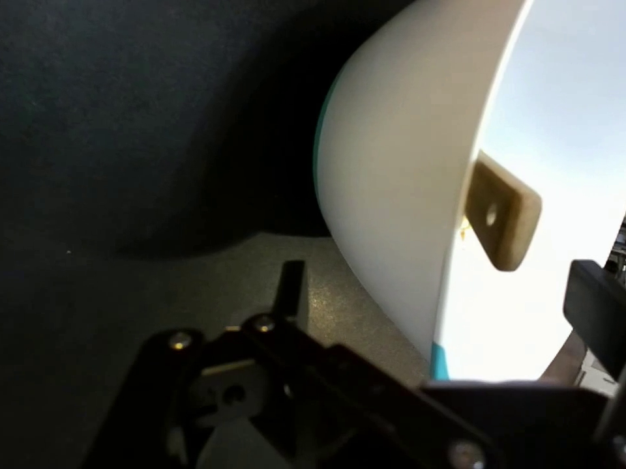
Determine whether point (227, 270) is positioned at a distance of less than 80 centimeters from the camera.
Yes
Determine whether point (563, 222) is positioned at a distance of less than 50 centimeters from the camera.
Yes
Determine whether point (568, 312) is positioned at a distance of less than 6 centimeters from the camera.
No
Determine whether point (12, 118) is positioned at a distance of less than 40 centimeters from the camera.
Yes
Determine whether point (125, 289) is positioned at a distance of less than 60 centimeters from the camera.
Yes
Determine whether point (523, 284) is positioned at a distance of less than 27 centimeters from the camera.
No
